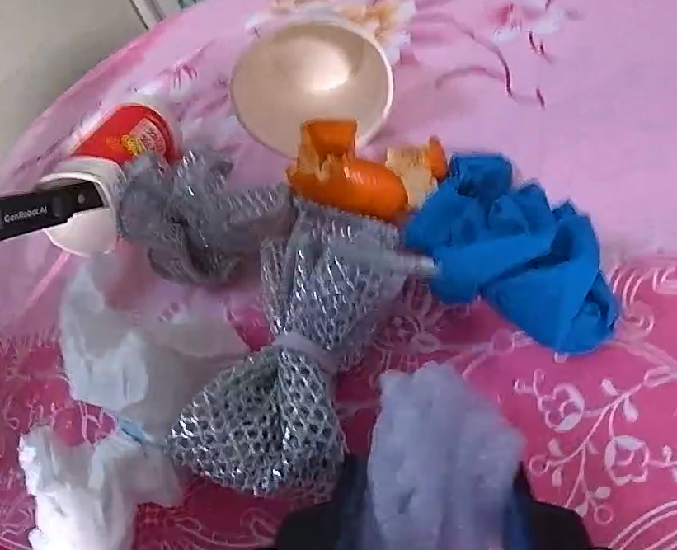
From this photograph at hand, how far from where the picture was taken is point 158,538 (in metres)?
0.14

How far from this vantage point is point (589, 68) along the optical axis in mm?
231

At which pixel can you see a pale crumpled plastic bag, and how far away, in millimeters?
(434,445), 103 millimeters

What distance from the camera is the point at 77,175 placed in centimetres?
23.1

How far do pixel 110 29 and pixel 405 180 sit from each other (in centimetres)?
194.0

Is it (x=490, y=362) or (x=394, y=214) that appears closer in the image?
(x=490, y=362)

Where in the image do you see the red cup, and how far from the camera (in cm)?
[137, 132], 26.6 cm

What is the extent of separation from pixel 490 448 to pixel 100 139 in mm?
256

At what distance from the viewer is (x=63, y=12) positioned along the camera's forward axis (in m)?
1.40

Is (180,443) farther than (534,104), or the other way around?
(534,104)

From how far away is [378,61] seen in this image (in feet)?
0.70

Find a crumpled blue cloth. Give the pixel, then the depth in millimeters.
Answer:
(516, 256), 134 millimeters

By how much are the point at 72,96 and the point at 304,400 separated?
0.61m

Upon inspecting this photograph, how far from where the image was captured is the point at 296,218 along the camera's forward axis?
0.19 meters

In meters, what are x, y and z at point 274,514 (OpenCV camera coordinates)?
(-0.022, 0.070, 0.139)

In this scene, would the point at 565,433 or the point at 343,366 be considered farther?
the point at 343,366

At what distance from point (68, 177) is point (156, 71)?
27.8cm

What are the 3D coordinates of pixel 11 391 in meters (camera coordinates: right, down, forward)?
(-0.187, 0.056, 0.237)

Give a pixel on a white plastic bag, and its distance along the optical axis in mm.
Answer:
(104, 371), 133 mm

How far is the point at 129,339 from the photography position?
0.14 meters

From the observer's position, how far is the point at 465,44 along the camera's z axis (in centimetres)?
28.5
